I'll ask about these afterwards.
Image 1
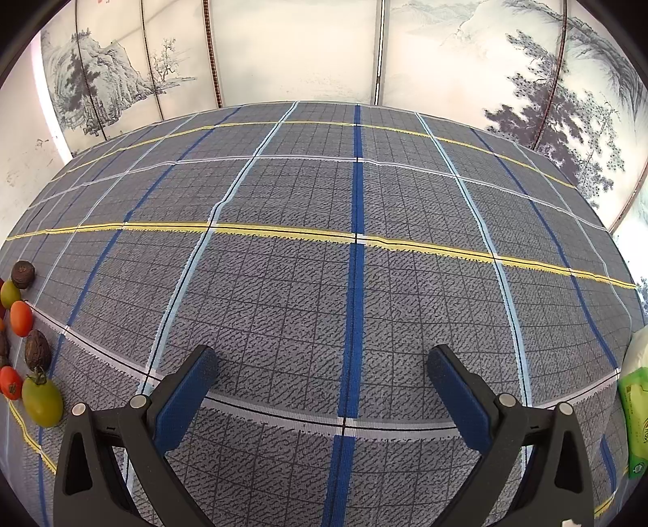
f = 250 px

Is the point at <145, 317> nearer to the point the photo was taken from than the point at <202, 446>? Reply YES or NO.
NO
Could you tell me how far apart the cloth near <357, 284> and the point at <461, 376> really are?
3.0 in
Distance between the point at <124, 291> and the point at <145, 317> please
1.4 in
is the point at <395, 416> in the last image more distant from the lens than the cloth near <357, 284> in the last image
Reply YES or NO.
NO
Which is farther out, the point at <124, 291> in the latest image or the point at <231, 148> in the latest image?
the point at <231, 148> in the latest image
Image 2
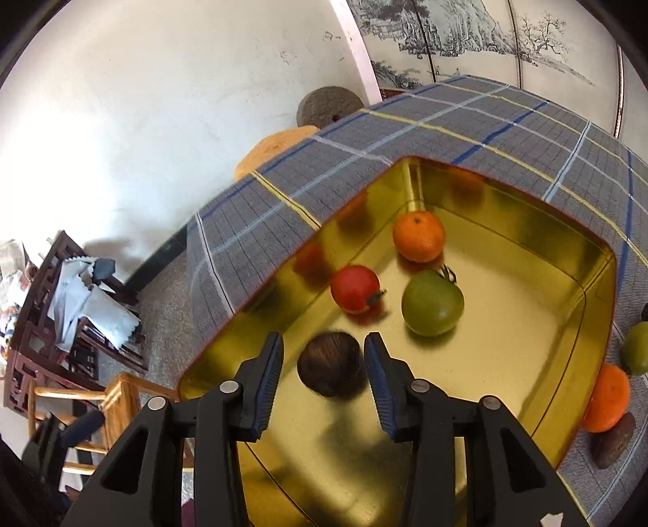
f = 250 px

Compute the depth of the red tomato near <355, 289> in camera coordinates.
5.9 in
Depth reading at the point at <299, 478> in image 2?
4.6 in
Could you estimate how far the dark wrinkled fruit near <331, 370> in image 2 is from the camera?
4.8 in
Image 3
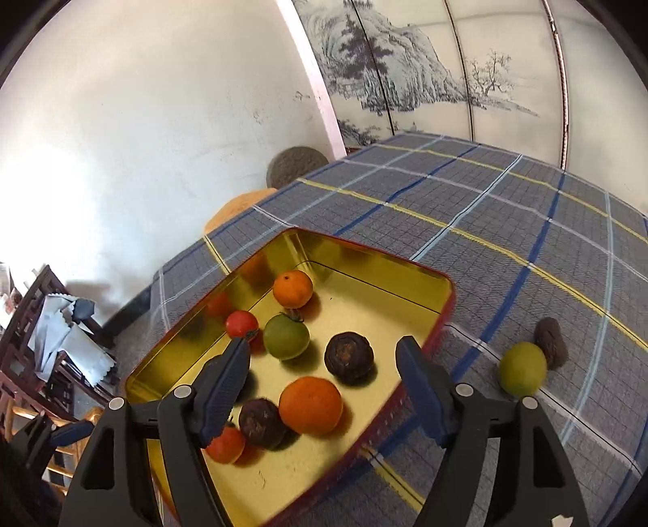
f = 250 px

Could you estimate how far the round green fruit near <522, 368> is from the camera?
4.2 in
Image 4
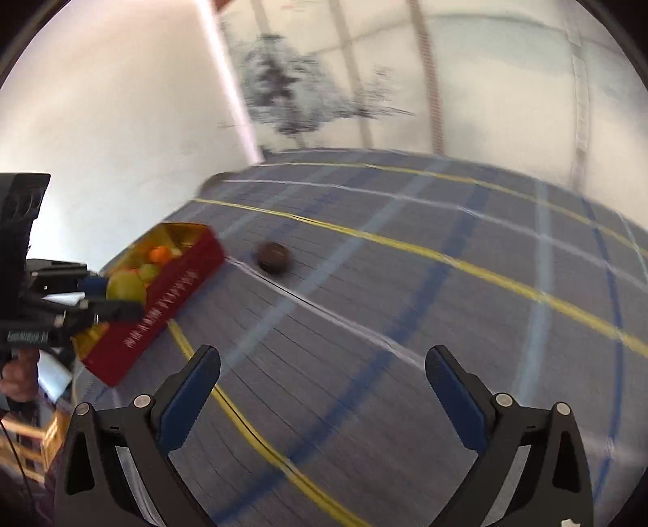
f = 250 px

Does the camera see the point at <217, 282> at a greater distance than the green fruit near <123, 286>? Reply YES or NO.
YES
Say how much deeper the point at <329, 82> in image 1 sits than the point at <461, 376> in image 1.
18.9 in
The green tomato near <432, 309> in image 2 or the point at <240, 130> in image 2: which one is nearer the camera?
the green tomato near <432, 309> in image 2
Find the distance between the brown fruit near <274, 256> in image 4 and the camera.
10.1 in
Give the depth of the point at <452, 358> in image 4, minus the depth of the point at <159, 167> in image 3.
-42.3 in
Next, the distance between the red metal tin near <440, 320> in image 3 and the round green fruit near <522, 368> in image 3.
2.5 in
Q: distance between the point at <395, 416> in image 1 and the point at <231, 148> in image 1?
11.6 in
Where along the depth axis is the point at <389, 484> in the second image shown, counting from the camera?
3.9 in
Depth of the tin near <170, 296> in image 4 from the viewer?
9.6 in
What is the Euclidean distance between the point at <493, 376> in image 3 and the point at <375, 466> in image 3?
4.0 in
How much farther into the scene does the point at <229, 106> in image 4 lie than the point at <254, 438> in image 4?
52.2 in
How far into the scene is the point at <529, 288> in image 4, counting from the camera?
6.7 in
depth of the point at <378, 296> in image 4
8.3 in
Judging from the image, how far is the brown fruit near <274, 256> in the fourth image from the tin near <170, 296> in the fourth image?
5.1 in
